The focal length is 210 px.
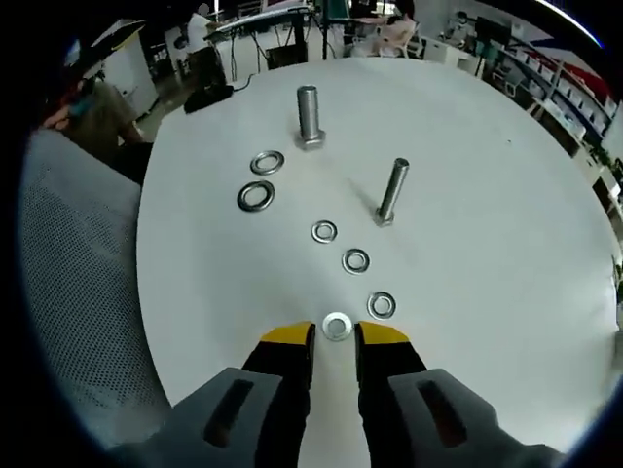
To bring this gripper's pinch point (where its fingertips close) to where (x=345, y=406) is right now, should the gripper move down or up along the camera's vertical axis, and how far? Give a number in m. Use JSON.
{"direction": "down", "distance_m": 0.055}

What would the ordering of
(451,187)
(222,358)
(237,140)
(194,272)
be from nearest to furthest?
(222,358) < (194,272) < (451,187) < (237,140)

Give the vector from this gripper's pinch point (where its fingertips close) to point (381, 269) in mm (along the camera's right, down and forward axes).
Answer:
(27, -28, 13)

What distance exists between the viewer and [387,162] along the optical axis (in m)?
0.20

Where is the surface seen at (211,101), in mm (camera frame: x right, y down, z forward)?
(-229, -256, 298)

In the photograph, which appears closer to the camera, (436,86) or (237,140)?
(237,140)

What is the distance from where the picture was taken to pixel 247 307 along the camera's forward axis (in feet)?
0.42

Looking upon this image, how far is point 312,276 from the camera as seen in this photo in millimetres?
140

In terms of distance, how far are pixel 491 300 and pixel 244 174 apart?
0.846 feet

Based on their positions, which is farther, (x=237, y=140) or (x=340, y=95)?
(x=340, y=95)

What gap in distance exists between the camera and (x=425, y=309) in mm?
125

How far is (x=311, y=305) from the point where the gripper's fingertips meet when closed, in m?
0.02

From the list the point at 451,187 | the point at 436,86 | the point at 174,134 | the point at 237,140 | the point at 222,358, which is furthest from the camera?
the point at 436,86

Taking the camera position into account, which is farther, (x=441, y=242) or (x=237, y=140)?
(x=237, y=140)

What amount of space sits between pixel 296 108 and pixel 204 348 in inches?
12.02

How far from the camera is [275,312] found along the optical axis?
12.7 centimetres

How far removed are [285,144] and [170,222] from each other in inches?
5.96

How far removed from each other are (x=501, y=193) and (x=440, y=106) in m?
0.21

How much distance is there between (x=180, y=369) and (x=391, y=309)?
0.547 ft

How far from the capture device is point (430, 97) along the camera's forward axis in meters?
0.30

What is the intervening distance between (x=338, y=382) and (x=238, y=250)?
0.12 metres

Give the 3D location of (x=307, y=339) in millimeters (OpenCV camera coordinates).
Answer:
(-9, 50, 86)

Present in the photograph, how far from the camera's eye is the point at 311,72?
35.9cm

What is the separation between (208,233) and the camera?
0.517 ft

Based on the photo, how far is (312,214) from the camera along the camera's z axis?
0.540 ft

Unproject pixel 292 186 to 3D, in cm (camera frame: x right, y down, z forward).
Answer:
(-3.1, -4.0, 18.0)

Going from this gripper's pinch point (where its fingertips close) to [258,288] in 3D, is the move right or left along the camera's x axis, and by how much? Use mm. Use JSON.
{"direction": "left", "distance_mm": 60}
